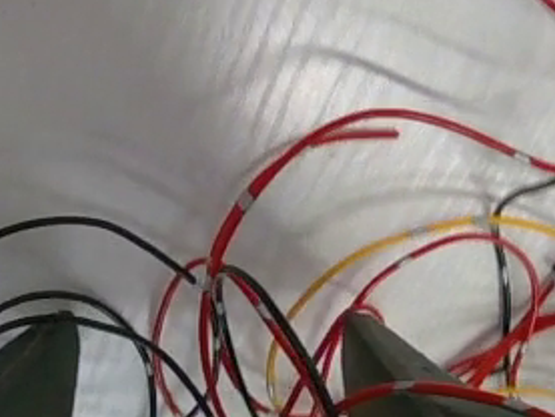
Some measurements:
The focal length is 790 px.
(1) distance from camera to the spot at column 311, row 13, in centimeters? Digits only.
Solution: 14.2
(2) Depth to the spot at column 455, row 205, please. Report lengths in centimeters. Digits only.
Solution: 16.6
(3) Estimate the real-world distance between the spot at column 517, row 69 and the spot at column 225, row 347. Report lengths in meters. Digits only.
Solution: 0.080
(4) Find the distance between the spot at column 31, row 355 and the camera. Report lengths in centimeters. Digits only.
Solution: 11.4
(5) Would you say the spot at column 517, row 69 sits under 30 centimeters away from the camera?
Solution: yes
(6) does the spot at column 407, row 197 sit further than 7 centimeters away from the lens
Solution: yes
